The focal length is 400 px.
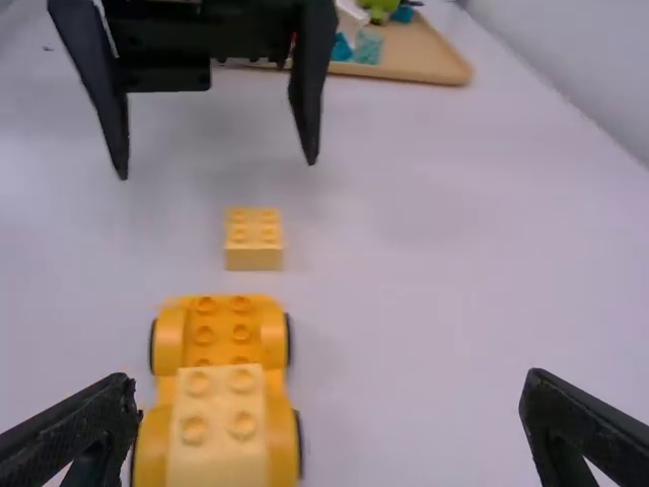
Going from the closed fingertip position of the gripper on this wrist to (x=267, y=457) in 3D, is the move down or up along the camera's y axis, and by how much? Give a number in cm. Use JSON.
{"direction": "down", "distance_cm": 3.6}

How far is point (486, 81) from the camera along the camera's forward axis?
20.02 inches

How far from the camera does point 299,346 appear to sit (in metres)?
0.21

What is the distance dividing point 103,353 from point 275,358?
0.281 ft

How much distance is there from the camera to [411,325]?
22.7 cm

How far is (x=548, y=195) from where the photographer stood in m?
0.34

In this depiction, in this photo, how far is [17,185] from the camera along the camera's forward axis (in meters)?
0.26

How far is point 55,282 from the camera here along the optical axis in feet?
0.69

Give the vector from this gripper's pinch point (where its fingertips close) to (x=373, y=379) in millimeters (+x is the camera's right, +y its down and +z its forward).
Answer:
(23, 32, 106)

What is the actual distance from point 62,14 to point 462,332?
0.26m

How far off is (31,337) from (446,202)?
0.28 meters

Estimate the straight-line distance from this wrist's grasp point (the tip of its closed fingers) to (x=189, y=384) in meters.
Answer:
0.07

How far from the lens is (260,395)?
5.76 inches

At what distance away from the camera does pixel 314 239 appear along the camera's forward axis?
26.4cm

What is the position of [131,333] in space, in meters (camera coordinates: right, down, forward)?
(-0.098, 0.043, 0.198)

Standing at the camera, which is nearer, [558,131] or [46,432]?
[46,432]

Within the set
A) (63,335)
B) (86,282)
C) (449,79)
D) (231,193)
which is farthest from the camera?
(449,79)

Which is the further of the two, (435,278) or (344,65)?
(344,65)

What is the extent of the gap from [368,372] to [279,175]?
0.17 m

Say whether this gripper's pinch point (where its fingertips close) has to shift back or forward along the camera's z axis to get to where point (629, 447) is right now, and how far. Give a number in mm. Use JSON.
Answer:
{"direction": "back", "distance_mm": 33}

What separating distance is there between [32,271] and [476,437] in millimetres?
245

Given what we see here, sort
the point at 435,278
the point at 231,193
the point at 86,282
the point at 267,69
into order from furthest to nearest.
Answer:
the point at 267,69, the point at 231,193, the point at 435,278, the point at 86,282

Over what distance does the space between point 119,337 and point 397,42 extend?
52.7 cm

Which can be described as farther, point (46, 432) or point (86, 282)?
point (86, 282)

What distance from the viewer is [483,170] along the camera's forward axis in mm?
356

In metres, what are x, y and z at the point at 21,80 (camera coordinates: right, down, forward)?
(-0.268, -0.148, 0.347)

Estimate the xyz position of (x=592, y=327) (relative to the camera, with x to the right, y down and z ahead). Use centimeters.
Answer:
(16.8, 5.0, 24.7)
